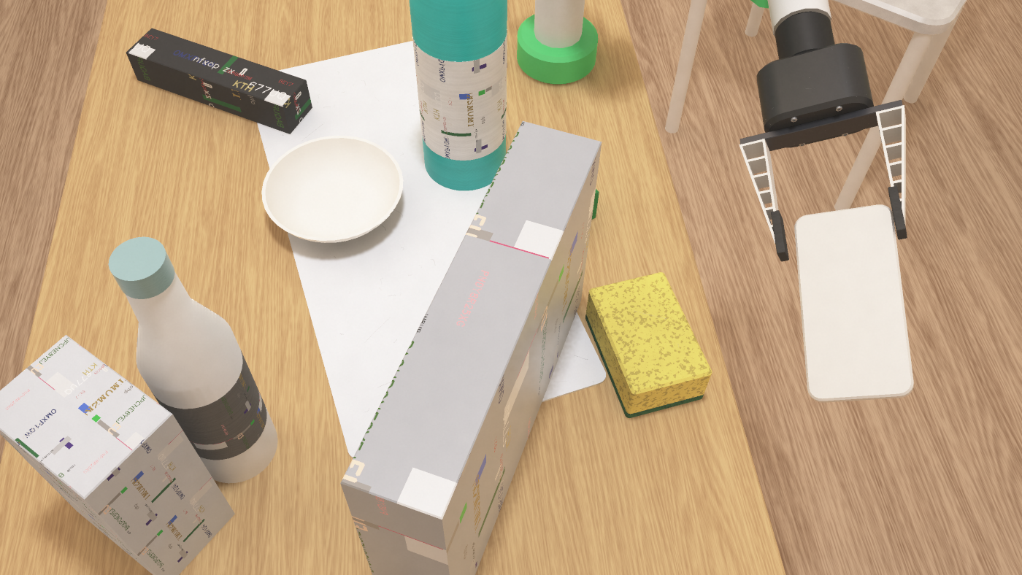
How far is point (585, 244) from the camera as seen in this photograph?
67.8cm

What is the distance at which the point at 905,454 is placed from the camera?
1.480 m

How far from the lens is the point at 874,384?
2.106 feet

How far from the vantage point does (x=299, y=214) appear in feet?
2.628

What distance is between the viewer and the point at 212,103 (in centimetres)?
87.9

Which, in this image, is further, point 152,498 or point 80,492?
point 152,498

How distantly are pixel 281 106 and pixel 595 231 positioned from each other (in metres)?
0.311

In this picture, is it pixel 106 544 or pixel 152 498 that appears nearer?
pixel 152 498

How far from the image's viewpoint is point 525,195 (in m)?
0.575

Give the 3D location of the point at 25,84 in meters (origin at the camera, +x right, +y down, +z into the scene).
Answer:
(-1.050, -0.440, 1.965)

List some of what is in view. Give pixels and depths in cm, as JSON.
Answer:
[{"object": "sponge", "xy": [647, 344], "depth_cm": 68.7}, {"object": "box", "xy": [220, 80], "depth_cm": 85.4}]

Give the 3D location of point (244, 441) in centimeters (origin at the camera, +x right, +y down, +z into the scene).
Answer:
(-18.4, 10.6, 62.4)

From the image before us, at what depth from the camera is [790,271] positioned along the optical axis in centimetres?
169.5

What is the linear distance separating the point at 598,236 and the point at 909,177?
4.197 feet

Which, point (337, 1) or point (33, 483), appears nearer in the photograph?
point (33, 483)

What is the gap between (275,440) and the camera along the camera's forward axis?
674mm

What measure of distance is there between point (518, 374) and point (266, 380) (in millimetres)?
255

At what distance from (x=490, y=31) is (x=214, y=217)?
0.998 ft
